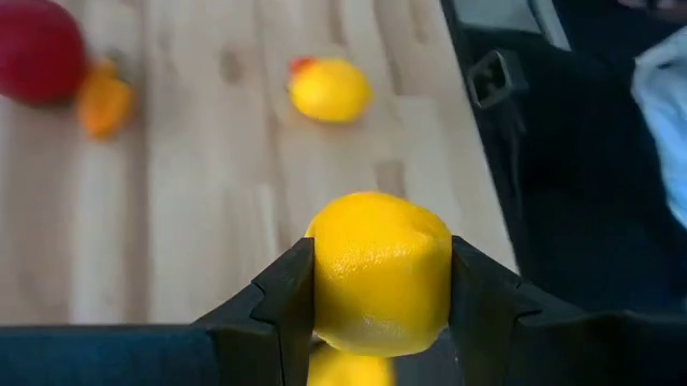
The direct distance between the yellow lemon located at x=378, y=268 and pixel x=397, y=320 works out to 1.4 centimeters.
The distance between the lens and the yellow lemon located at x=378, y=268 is 8.8 centimeters.
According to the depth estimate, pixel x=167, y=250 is 24.4 centimeters from the camera.
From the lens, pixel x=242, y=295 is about 6.8 centimeters away.
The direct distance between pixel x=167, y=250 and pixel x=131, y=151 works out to 7.9 centimeters.
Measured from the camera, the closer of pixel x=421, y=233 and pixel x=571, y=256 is pixel x=421, y=233.
